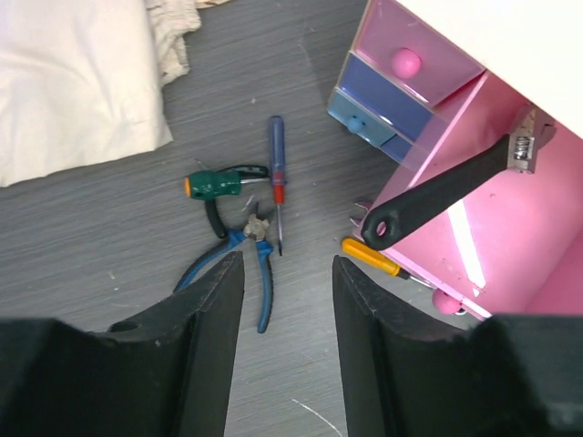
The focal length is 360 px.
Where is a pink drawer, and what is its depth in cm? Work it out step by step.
Location: (393, 38)
Opposite edges: (364, 18), (457, 88)
Apparent size = √((457 − 364)² + (88 − 18)²) = 116 px
Physical size ≈ 7.5 cm
Depth = focal length × physical size ÷ apparent size = 360 × 7.5 ÷ 116 = 23.3 cm
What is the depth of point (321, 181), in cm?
43.3
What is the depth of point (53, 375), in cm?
3.3
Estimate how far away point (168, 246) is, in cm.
43.1
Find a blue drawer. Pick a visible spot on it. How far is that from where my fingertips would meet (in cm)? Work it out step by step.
Where the fingertips would meet: at (286, 260), depth ≈ 14.9 cm
Blue drawer: at (351, 114), depth ≈ 38.9 cm
Ahead = object depth − fingertip depth = 38.9 − 14.9 = 24.0 cm
Right of the fingertips ≈ 6.7 cm
Down from the fingertips ≈ -13.2 cm
Distance = √(ahead² + right² + down²) = √(24.0² + 6.7² + (-13.2)²) = 28.2 cm
